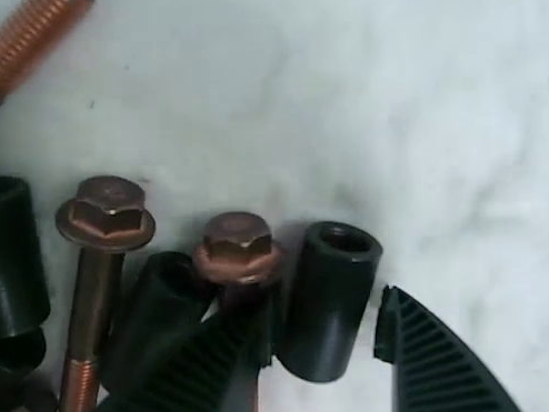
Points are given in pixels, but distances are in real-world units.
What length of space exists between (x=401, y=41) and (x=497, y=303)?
0.216 ft

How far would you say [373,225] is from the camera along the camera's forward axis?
0.113 meters

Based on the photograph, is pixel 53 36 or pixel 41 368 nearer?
pixel 53 36

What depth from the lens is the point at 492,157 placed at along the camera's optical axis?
0.103 m

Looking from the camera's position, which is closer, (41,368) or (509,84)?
(509,84)

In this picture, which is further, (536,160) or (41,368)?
(41,368)

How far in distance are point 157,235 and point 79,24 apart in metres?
0.047

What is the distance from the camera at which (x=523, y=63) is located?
0.313ft

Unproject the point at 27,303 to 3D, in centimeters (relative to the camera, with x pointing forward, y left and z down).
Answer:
(11.8, 5.6, 2.2)

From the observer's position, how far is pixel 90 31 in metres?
0.102

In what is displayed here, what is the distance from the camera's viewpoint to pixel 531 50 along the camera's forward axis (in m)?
0.094

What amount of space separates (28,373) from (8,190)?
49mm

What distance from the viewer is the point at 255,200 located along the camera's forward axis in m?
0.113

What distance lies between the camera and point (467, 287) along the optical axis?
11.6 cm

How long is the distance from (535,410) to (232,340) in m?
0.086

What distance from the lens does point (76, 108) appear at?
109 mm

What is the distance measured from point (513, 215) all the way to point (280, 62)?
0.200 feet

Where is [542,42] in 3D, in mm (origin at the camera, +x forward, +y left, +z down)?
(94, -51, -31)

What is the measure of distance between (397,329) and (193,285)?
4.8cm

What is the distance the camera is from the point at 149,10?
9.9 cm

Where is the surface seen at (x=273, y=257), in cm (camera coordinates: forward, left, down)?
(11.4, 0.0, 1.2)
